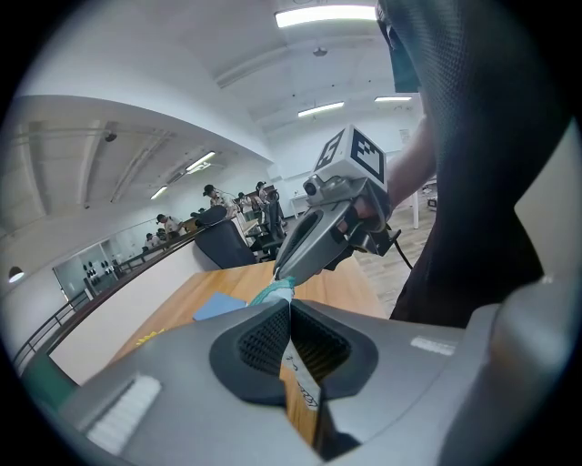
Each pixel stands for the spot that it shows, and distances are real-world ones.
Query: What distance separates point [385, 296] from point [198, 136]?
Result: 2.78 m.
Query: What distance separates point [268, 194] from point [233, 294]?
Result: 1.51 m.
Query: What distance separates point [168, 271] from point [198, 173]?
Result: 5.14 m.
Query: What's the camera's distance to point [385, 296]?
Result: 1.07 m.
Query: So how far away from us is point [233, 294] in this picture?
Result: 0.52 m.
